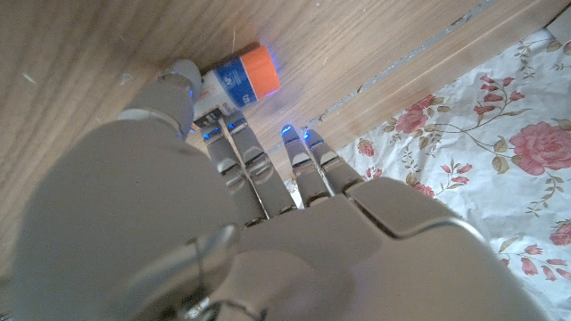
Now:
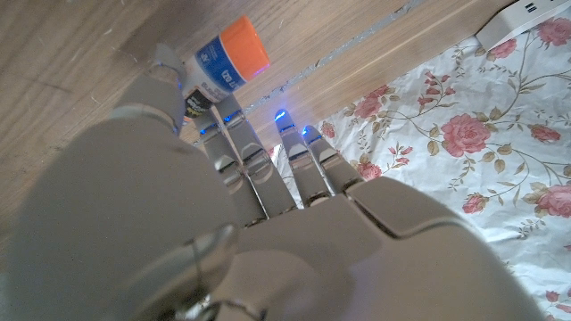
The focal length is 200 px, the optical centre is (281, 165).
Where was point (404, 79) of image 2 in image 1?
[454, 87]
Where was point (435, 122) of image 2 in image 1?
[501, 134]
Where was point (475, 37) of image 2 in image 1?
[545, 29]
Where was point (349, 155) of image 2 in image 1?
[392, 175]
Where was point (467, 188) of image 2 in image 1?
[555, 213]
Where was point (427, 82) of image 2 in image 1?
[485, 87]
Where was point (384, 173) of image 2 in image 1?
[436, 195]
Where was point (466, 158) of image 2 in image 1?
[549, 176]
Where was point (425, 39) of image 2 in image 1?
[483, 43]
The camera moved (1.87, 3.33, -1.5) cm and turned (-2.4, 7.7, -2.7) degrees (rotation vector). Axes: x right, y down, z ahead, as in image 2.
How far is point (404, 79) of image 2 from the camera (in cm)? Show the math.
In image 1: (454, 87)
Lens distortion: small, but non-square pixels can throw off triangulation
Estimated depth ~ 47.7 cm
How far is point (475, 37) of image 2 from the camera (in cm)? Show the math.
In image 1: (545, 29)
Lens distortion: small, but non-square pixels can throw off triangulation
Estimated depth ~ 44.0 cm
